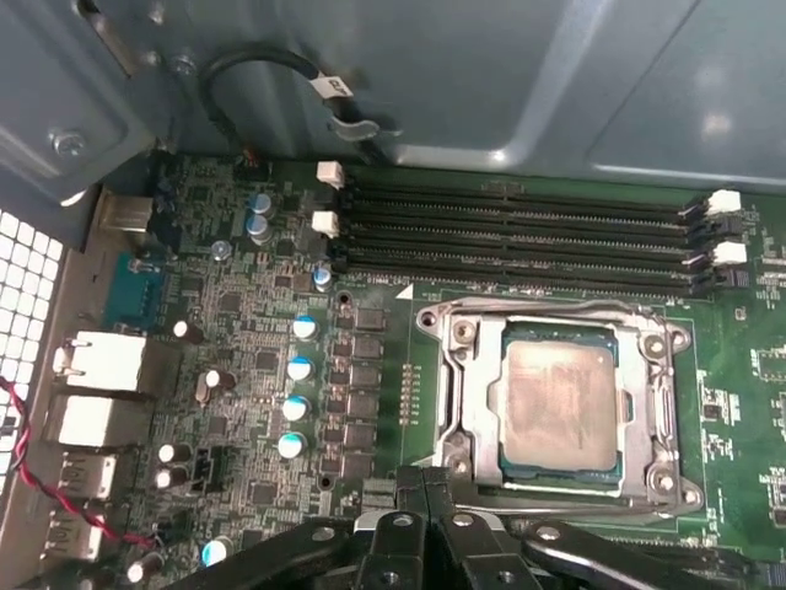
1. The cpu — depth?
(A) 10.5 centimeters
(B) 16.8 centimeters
B
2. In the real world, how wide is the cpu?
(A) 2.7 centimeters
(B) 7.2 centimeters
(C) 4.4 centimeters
C
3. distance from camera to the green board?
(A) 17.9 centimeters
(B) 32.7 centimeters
A
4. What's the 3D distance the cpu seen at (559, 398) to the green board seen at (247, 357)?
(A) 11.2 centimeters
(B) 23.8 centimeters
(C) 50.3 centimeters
A
